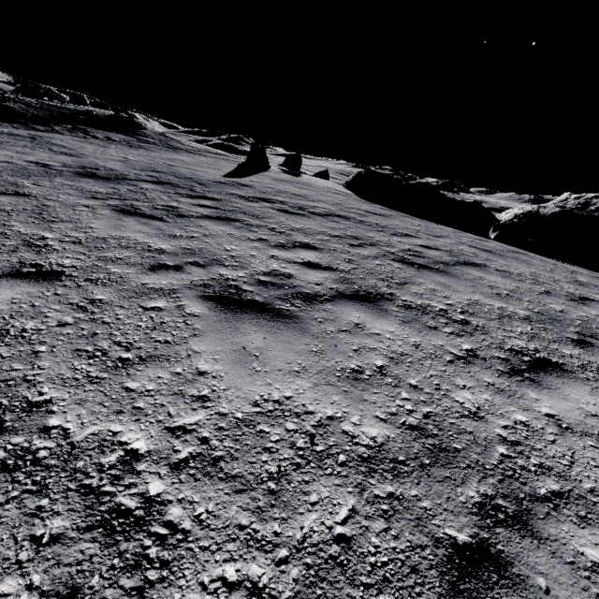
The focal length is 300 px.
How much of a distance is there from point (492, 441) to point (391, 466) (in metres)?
0.93

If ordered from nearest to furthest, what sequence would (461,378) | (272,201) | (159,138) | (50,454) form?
(50,454) < (461,378) < (272,201) < (159,138)

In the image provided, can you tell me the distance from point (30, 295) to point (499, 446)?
4.37 metres

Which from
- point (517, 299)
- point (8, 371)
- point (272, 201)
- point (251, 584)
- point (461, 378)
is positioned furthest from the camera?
point (272, 201)

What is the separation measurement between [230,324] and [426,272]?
4.23 meters

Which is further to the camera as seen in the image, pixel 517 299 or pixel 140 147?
pixel 140 147

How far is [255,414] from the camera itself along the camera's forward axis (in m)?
2.12

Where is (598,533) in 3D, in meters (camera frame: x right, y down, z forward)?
(1.76, 1.38, 1.76)

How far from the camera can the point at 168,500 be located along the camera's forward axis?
60.9 inches

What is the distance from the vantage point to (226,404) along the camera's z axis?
2156 mm

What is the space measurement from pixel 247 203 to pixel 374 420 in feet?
25.8

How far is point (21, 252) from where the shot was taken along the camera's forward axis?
148 inches

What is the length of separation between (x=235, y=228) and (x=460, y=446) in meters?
5.47

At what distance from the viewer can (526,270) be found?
754 cm

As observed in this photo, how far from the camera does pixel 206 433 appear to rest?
1924mm

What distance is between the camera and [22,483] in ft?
4.94

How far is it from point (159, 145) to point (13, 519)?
74.1 ft

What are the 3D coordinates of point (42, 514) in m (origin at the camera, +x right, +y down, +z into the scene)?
(-1.21, 1.01, 1.41)

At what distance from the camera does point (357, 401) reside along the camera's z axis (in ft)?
7.89

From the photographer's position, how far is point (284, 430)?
6.72 ft

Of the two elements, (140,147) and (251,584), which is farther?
(140,147)

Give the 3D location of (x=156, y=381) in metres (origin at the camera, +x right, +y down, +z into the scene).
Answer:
(-1.07, 0.61, 2.25)

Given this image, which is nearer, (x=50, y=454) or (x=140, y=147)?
(x=50, y=454)
